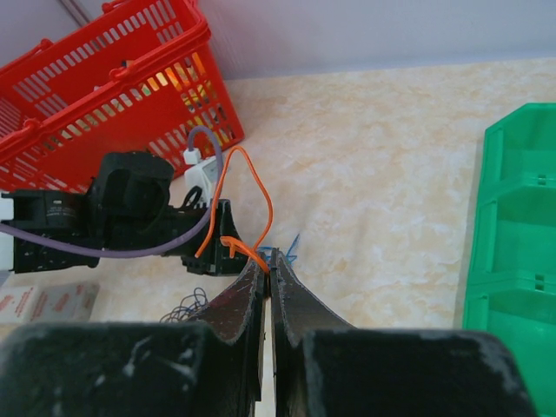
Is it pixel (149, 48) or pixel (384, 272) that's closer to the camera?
Pixel (384, 272)
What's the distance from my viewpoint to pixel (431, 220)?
18.4 in
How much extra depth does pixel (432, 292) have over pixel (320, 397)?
15.1 in
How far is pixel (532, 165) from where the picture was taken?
18.1 in
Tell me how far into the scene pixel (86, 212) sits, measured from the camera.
13.9 in
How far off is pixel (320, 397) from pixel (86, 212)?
15.0 in
